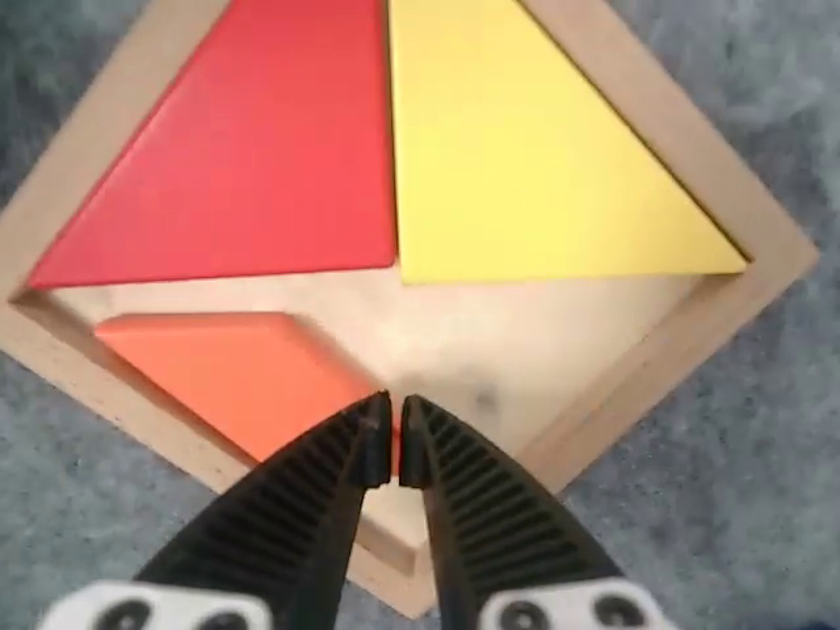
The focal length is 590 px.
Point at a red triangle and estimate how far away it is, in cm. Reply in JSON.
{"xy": [264, 172], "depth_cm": 10.8}
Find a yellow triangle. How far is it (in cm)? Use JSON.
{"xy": [525, 158], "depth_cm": 10.8}
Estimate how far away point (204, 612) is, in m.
0.07
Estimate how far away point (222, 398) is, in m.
0.12
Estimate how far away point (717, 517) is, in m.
0.15
